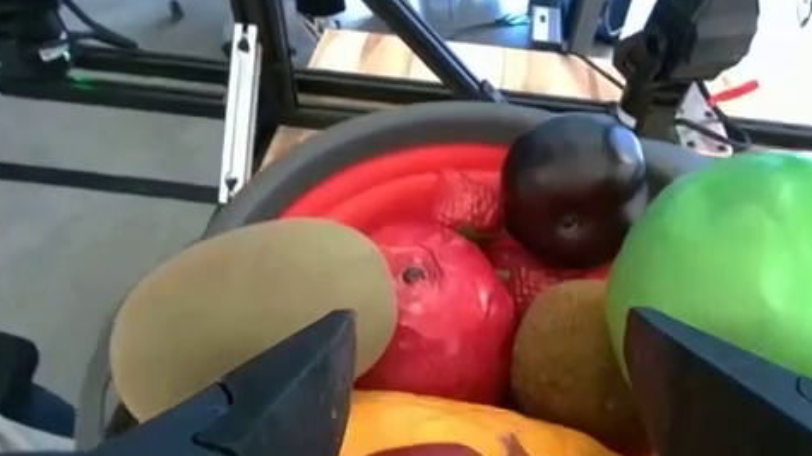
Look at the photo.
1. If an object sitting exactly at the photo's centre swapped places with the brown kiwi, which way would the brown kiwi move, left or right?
Left.
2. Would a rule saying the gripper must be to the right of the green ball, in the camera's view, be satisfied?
No.
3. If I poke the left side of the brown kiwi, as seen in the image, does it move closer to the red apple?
No.
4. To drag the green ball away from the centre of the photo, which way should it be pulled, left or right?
Right.
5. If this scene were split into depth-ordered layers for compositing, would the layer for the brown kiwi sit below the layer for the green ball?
Yes.
